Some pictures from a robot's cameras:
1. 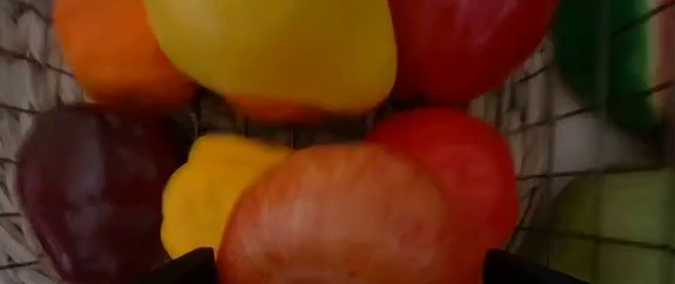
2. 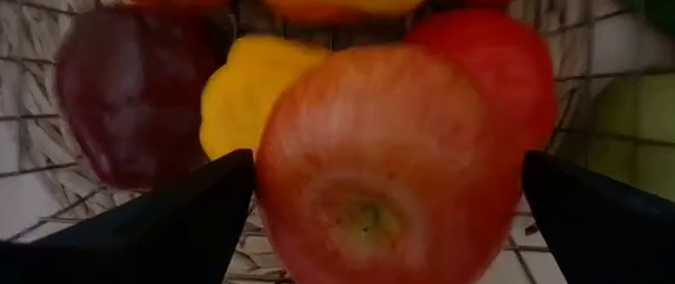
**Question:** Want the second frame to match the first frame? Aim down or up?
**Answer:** up

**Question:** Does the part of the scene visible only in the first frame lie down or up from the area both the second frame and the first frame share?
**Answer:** up

